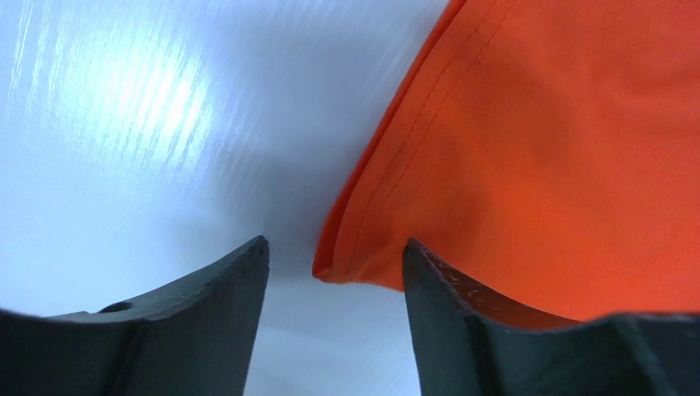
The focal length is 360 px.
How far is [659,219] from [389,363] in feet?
0.517

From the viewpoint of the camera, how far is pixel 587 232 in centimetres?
17.2

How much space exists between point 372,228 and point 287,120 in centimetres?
5.8

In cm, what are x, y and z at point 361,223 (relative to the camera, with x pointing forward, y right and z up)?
(15.1, 0.5, -1.0)

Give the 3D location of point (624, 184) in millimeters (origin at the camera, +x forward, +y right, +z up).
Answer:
(161, 126, 7)

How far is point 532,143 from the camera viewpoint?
5.70 inches

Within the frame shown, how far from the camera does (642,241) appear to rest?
0.180 meters

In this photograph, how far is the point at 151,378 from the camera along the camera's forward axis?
0.062 meters

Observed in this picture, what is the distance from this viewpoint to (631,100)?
0.464ft

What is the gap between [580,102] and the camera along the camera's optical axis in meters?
0.139

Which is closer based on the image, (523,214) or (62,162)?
(62,162)

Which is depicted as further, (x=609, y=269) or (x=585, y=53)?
(x=609, y=269)

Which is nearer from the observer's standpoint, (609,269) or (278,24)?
(278,24)

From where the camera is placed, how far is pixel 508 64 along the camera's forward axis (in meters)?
0.128

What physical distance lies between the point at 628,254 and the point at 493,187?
95 mm

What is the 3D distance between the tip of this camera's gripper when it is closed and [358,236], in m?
0.011

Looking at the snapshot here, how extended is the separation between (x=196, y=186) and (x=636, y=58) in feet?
0.569

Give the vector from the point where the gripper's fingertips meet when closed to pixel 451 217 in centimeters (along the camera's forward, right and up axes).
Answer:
(0.8, 5.1, 1.0)

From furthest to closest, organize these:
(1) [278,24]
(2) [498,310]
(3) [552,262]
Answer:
(3) [552,262] > (1) [278,24] > (2) [498,310]

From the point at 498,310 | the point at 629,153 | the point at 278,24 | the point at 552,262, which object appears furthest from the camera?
the point at 552,262

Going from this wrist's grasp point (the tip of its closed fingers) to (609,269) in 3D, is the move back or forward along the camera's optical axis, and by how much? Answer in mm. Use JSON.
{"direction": "forward", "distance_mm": 37}

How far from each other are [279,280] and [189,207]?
0.051 m

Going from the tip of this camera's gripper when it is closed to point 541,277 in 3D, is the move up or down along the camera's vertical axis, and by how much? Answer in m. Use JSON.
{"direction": "down", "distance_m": 0.022}

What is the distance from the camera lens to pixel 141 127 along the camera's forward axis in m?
0.120

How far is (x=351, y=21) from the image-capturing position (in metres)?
0.114

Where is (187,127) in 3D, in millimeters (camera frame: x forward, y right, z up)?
(123, -56, 25)

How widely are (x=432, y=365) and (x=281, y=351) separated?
0.114 m
